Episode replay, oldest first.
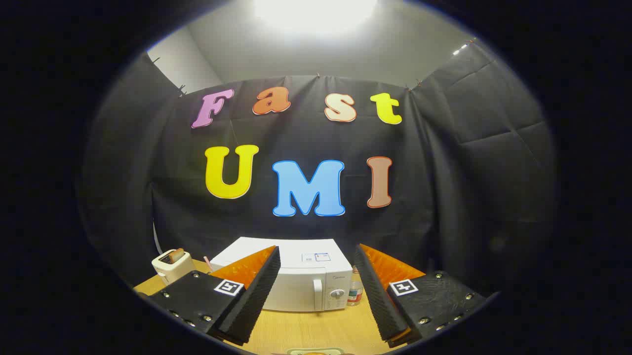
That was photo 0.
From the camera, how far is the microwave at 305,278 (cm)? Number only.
34
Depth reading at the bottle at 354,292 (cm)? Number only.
37
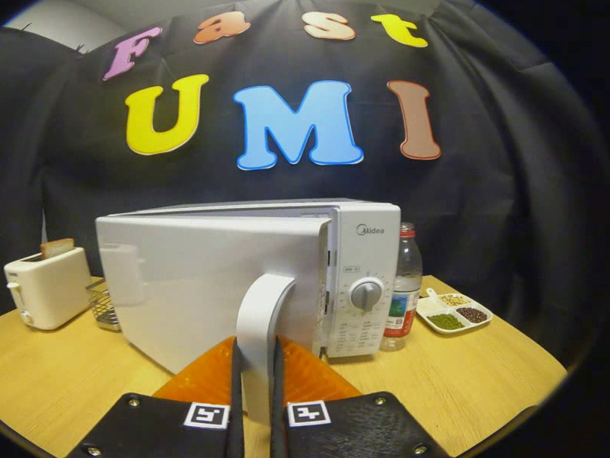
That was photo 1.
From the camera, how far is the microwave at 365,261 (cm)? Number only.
27
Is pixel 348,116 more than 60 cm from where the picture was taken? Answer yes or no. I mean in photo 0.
Yes.
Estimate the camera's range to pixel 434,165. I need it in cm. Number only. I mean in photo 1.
62
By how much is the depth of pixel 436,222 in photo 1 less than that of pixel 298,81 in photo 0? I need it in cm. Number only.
17
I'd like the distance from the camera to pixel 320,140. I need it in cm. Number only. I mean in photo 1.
60
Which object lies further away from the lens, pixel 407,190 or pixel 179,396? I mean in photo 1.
pixel 407,190
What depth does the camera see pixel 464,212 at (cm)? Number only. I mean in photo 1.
63
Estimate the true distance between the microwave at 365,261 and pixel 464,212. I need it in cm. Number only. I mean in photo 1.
56
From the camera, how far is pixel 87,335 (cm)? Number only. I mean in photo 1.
27
